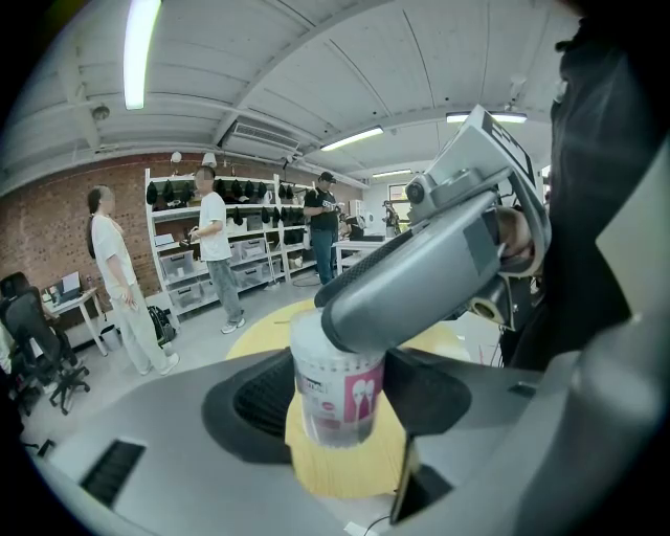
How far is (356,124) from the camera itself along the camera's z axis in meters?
2.271

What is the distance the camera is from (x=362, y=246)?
1.694 metres

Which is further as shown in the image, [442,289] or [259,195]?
[259,195]

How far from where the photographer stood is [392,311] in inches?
3.71

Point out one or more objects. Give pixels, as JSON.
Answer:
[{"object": "clear cotton swab container", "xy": [338, 396]}]

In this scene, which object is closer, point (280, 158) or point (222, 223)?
point (222, 223)

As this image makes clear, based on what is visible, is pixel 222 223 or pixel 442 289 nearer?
pixel 442 289

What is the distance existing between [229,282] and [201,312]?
103.8 centimetres

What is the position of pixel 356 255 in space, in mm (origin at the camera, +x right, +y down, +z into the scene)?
(287, -191, 2103)

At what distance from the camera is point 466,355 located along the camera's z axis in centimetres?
29.3

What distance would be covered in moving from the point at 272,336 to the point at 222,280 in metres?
1.342

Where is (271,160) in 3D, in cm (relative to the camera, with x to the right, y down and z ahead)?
(-134.3, -232.7, 283.3)

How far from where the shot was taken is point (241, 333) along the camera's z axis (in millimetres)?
1503

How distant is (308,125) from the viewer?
88.21 inches

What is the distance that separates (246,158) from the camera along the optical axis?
98.08 inches

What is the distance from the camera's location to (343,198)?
498.6cm

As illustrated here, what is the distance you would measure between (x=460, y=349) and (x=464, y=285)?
372 mm

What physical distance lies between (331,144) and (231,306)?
3.008 meters
